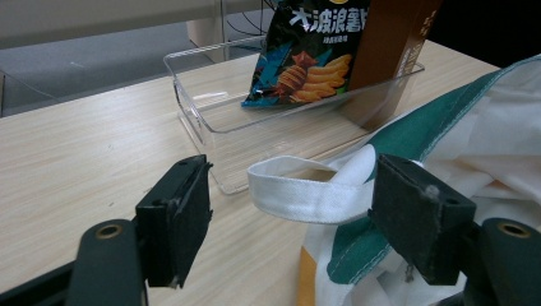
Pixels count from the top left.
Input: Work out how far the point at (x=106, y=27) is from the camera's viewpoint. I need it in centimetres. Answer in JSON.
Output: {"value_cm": 126.0}
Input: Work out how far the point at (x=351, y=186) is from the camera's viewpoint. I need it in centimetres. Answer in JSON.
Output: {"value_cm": 14.8}
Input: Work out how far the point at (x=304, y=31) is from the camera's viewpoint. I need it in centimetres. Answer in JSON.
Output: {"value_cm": 27.9}
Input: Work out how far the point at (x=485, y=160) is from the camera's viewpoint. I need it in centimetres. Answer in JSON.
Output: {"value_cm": 24.2}
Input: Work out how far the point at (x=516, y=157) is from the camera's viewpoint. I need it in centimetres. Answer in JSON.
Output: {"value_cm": 23.3}
